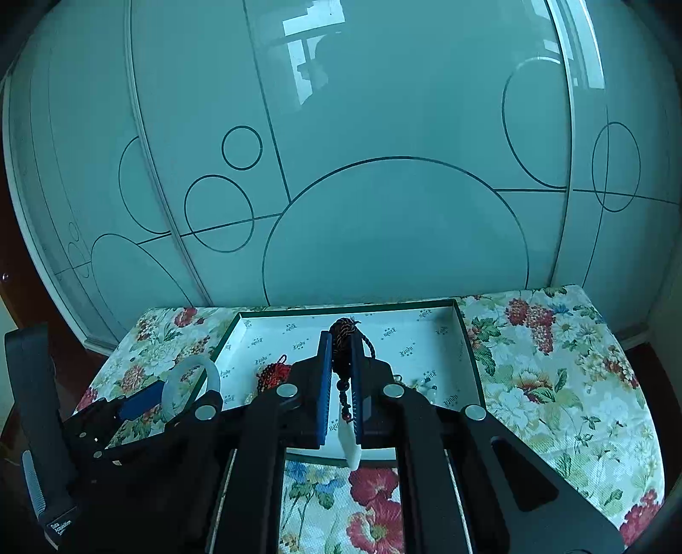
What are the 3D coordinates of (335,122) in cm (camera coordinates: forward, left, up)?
(31.8, 0.9, 20.9)

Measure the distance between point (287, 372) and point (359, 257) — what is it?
0.719 feet

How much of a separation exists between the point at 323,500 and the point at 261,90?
50.3 centimetres

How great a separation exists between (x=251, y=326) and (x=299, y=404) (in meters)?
0.364

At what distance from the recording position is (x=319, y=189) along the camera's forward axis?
1.233 feet

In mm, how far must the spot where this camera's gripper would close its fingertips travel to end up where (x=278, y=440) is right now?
73

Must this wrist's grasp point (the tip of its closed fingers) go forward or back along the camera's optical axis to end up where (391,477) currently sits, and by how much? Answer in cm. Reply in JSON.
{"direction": "forward", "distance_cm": 6.3}

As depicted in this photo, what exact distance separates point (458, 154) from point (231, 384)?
0.452 metres

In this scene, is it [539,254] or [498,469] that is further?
[539,254]

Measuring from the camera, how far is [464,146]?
30.7 centimetres

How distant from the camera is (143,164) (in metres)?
0.373

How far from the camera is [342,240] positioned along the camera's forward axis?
41.6cm

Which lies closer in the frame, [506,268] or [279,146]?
[279,146]

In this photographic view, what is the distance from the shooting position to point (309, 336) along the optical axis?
37.9 centimetres

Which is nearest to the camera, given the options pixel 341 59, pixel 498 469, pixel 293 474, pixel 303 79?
pixel 498 469

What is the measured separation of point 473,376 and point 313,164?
344mm

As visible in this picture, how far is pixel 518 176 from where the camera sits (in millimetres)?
313

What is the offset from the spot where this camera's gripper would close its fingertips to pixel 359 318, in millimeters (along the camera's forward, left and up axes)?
(242, -24, -25)

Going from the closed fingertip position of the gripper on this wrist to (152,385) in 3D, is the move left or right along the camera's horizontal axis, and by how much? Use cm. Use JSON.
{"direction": "left", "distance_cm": 16.8}

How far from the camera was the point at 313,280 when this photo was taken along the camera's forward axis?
18.39 inches

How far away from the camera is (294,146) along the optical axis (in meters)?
0.344

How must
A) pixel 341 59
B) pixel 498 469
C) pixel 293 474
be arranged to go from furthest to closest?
pixel 341 59
pixel 293 474
pixel 498 469

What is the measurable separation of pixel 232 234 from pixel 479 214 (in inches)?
16.42

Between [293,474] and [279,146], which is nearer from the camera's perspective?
[293,474]

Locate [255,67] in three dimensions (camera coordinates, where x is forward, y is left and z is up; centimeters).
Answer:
(27.5, 12.5, 29.9)

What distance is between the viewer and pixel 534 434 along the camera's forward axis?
0.182 metres

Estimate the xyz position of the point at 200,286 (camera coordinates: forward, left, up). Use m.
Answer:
(0.523, 0.312, -0.025)
